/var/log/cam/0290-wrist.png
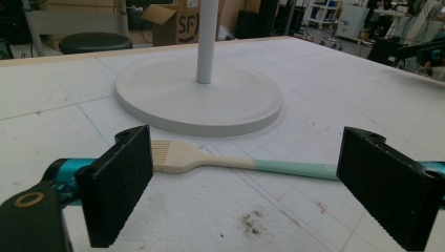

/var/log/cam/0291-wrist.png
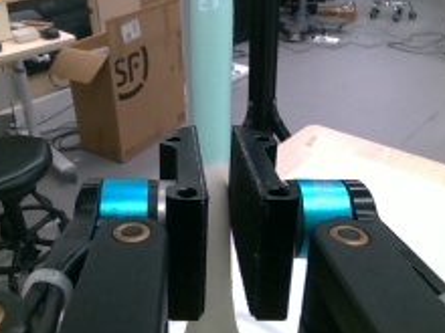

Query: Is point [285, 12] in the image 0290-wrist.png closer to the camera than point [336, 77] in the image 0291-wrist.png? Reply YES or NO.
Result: NO
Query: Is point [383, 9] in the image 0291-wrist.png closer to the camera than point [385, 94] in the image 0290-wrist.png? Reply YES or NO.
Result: NO
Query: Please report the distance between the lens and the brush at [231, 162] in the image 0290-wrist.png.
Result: ~7.3 inches
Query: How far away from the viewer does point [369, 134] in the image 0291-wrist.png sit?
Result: ~90.5 inches
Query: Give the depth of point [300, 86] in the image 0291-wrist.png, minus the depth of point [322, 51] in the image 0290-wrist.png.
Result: 87.6 inches
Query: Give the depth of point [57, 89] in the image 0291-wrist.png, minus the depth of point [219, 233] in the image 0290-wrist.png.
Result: 104.8 inches
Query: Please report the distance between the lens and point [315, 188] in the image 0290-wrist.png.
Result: ~7.0 inches
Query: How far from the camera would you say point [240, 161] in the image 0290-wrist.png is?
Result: ~7.4 inches
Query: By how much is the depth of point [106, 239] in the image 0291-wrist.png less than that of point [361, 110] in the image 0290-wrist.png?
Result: 9.9 inches
